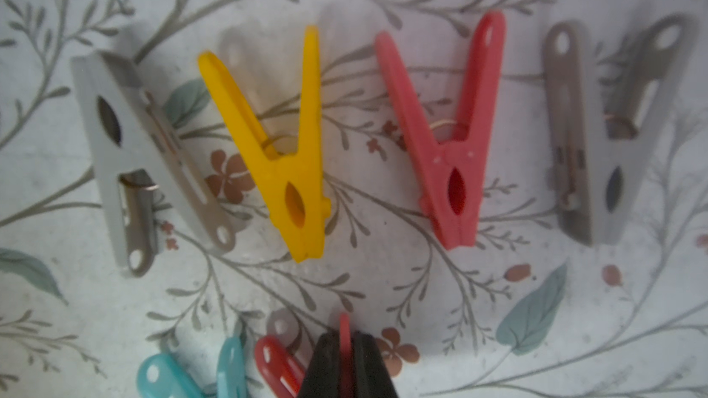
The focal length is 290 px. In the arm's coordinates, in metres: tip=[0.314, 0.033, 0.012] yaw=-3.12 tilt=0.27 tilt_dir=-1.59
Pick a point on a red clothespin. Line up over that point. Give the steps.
Red clothespin: pixel (280, 365)
Going straight down, the gripper lands at: (347, 352)
Offset right in the image ≈ -0.023 m
Offset up in the image ≈ -0.006 m
Image right, in the arm's axes = (cos(yaw), sin(yaw)) = (cos(-3.12), sin(-3.12)) = (-1.000, -0.022)
Image up, in the arm's axes = (-sin(yaw), cos(yaw)) = (0.022, -1.000)
Move = offset right × image right + offset up × image up = -0.023 × (-1.000, -0.022) + (-0.006) × (0.022, -1.000) = (0.023, 0.007) m
Target = tip + move = (0.314, 0.033) + (0.023, 0.007) = (0.337, 0.040) m
Length of the move = √(0.023² + 0.007²) = 0.024 m
Lined up already (within 0.02 m)? 0.024 ≥ 0.02, so no
